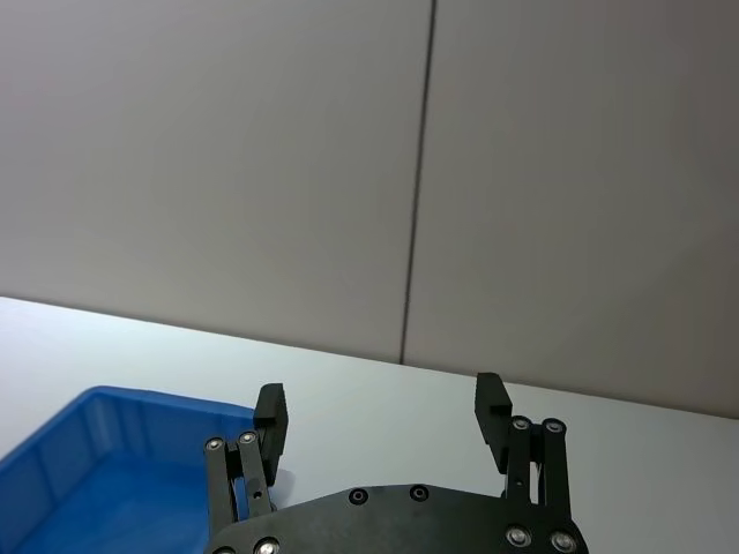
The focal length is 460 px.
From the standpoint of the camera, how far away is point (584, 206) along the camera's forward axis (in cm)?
47.3

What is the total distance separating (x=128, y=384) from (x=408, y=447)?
0.324 meters

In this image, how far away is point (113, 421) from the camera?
40.6 cm

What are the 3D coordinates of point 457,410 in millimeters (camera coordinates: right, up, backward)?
(101, -149, -508)

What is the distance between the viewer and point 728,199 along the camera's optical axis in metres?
0.435

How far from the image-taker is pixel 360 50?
0.462m

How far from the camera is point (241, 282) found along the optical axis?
1.944ft

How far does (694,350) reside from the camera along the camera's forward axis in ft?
1.631

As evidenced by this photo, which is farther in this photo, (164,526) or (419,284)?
(419,284)

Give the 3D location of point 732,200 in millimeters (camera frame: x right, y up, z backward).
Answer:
(352, 75, -434)

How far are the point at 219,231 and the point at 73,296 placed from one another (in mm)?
272

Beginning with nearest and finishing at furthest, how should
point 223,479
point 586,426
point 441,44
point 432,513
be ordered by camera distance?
point 432,513
point 223,479
point 441,44
point 586,426

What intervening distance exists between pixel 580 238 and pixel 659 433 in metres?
0.229

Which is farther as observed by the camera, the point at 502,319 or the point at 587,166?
the point at 502,319

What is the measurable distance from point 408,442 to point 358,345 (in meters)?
0.164

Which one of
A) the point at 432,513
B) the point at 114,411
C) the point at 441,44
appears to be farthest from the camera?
the point at 441,44

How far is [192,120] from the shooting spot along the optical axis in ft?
1.717

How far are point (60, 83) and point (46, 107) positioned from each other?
0.039 metres

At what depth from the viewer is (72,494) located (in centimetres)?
37.8

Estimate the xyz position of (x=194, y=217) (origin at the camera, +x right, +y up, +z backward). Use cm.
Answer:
(-21.7, 7.6, -57.0)

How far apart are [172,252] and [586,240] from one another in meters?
0.503

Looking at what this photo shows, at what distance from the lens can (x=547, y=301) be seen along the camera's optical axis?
0.521 m

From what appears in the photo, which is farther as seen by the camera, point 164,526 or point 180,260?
point 180,260
